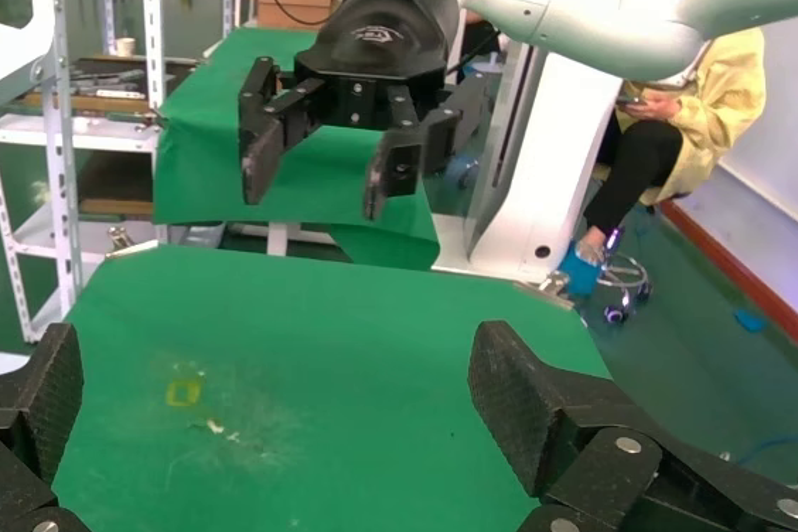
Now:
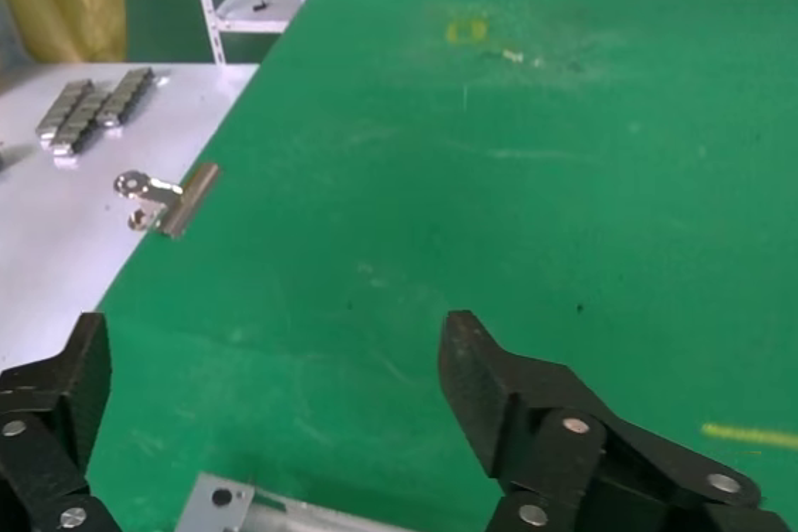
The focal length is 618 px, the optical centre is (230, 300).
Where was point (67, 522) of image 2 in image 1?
on the gripper
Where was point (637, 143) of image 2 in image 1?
out of view
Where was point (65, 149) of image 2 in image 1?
out of view
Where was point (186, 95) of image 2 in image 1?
out of view
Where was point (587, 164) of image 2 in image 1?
out of view
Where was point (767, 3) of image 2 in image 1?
[396, 393]
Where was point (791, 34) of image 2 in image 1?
[407, 429]
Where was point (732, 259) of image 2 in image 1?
out of view
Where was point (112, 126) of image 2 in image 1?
out of view
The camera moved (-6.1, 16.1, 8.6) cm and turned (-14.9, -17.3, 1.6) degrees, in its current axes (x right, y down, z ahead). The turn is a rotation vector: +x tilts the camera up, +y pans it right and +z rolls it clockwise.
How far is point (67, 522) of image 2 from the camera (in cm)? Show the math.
Same point in image 1: it moves with the camera, so can't triangulate
Depth by eye ~ 9.1 cm
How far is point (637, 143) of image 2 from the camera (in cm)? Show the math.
Same point in image 1: out of view, so can't triangulate
Depth by eye ~ 39.3 cm
